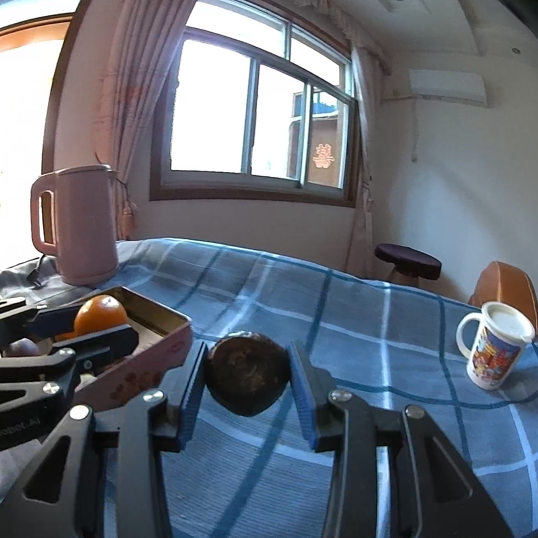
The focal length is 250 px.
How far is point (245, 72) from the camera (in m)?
1.224
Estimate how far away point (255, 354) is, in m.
0.108
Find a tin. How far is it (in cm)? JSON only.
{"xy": [166, 319], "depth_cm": 29.3}
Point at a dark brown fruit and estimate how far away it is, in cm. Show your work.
Position in the image: (249, 375)
Endpoints: (209, 349), (281, 395)
Size in the image = sqrt((281 - 209)^2 + (395 - 349)^2) = 85 px
True size: about 3.8 cm
Depth = focal length * true size / size in the image = 250 * 3.8 / 85 = 11.2 cm
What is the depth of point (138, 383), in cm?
20.4
